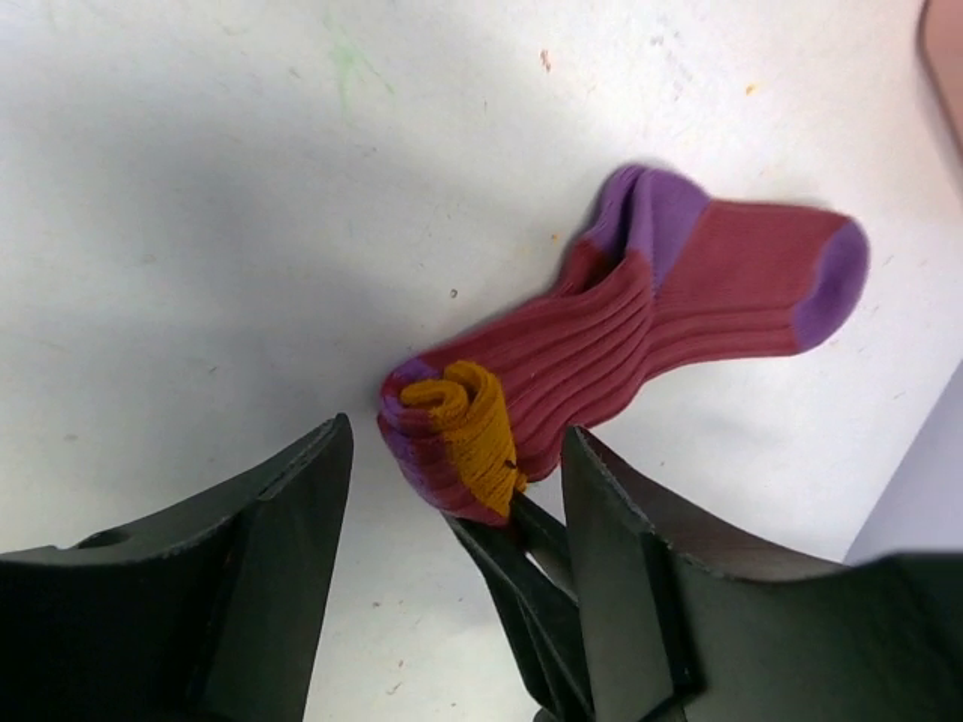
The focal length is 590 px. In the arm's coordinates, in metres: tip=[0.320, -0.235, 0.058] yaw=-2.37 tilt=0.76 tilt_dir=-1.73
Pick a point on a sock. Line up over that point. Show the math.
Sock: at (680, 277)
Going straight down, the gripper lands at: (368, 366)
Gap right in the picture ≈ 0.138 m
Gap up in the picture ≈ 0.007 m
Picture right, in the arm's axes = (cos(yaw), sin(yaw)) = (cos(-2.37), sin(-2.37)) = (-0.717, -0.697)
Picture up, in the arm's axes = (-sin(yaw), cos(yaw)) = (0.697, -0.717)
Move = gap right × picture right + gap up × picture up = 0.138 × (-0.717, -0.697) + 0.007 × (0.697, -0.717) = (-0.094, -0.101) m
Target = tip + move = (0.320, -0.235) + (-0.094, -0.101) = (0.226, -0.336) m
Distance to move = √((-0.094)² + (-0.101)²) = 0.138 m
Lined up before the move (within 0.02 m)? 0.138 ≥ 0.02, so no
